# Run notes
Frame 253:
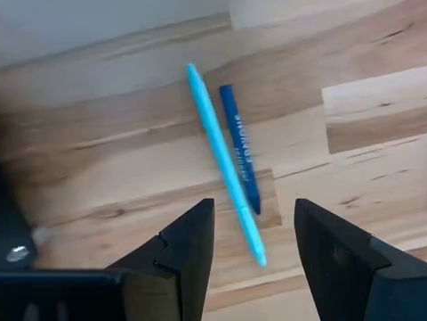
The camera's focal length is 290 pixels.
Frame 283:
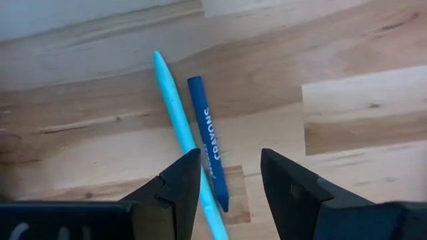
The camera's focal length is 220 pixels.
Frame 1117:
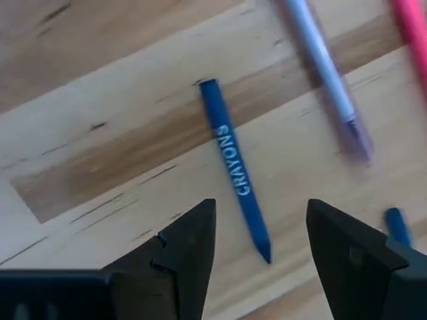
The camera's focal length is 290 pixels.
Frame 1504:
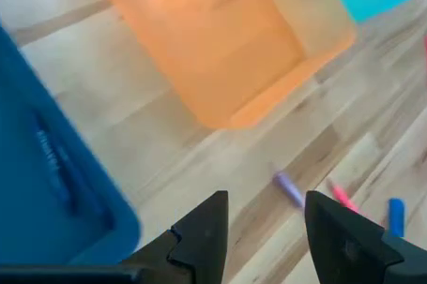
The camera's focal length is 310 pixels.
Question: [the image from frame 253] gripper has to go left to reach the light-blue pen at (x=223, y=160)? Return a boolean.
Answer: true

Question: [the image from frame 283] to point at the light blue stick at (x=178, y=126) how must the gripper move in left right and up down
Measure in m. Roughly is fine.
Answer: left: 0.03 m / up: 0.01 m

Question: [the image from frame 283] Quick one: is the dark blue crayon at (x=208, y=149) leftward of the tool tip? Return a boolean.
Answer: true

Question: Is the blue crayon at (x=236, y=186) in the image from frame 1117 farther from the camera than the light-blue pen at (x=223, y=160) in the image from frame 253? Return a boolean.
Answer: false

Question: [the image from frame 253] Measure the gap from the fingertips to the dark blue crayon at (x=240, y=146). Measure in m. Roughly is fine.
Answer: 0.08 m

